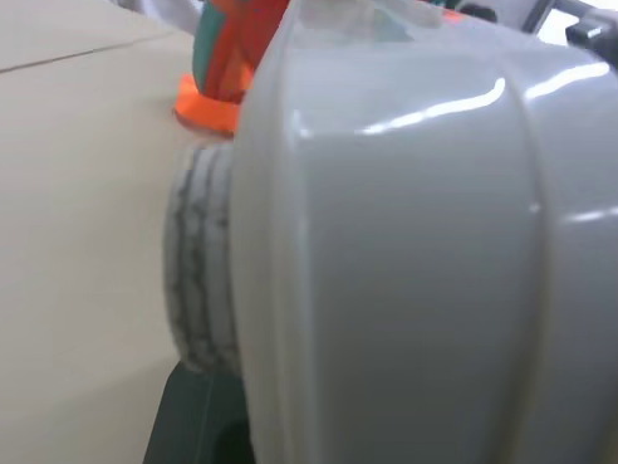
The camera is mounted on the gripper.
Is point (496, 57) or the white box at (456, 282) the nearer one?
white box at (456, 282)
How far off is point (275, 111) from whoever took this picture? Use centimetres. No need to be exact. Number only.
7
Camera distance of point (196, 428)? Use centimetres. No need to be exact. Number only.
7
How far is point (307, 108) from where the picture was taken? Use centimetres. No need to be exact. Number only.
7
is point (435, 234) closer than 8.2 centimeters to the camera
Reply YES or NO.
YES
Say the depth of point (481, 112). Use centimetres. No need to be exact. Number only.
7
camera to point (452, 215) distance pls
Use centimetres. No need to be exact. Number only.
6
